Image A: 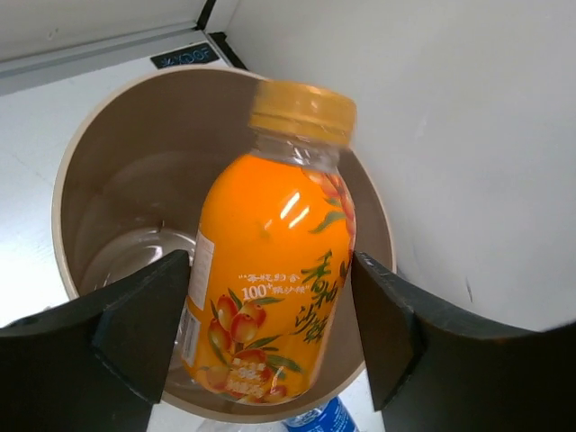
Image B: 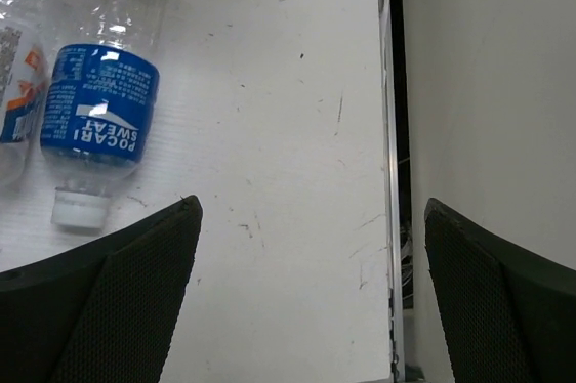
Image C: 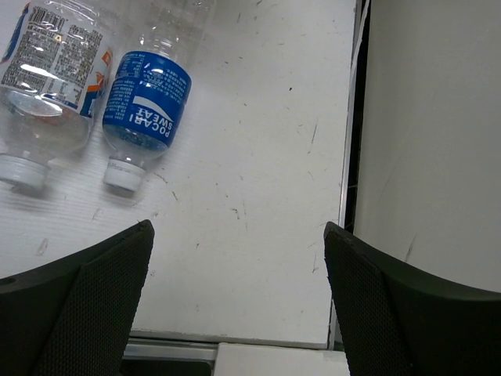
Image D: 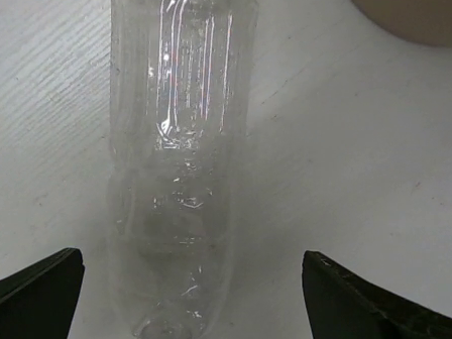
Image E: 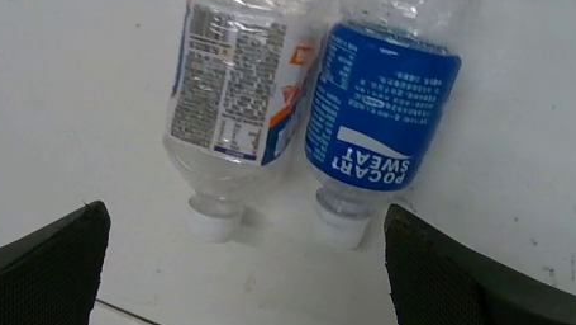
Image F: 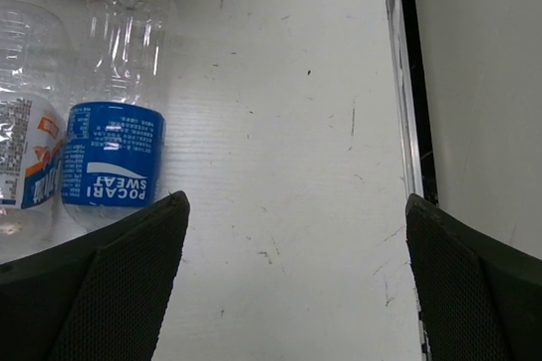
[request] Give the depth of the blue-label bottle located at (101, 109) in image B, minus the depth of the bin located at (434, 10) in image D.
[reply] 7.4 cm.
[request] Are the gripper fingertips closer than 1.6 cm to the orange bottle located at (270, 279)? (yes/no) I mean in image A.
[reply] No.
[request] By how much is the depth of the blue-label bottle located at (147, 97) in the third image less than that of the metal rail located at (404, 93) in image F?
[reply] 20.0 cm.
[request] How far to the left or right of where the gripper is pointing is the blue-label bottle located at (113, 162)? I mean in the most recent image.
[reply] Left 12.4 cm.
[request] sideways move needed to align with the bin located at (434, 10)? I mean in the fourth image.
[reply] Right 10.6 cm.
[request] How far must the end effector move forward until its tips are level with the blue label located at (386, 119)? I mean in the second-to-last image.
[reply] 7.3 cm.
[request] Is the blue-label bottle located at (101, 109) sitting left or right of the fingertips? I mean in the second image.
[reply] Left.
